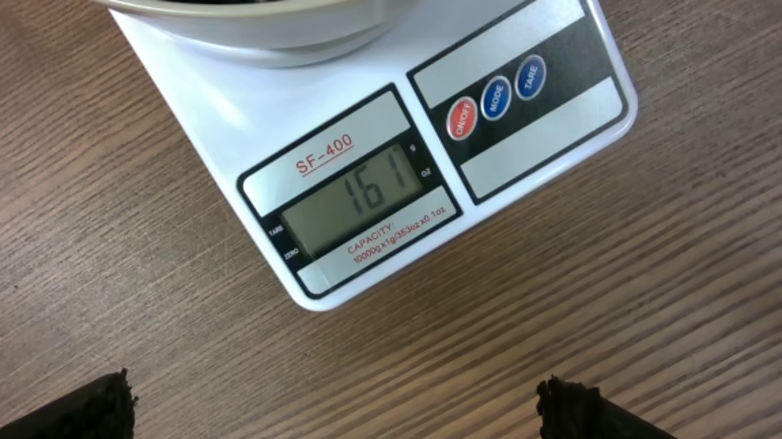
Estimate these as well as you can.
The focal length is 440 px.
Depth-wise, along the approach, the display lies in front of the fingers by 0.09 metres.
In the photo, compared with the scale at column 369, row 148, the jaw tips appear lower.
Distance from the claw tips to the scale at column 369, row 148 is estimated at 0.10 metres.
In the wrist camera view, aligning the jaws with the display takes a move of 0.01 metres to the right and 0.02 metres up.
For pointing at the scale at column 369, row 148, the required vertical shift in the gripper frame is up.
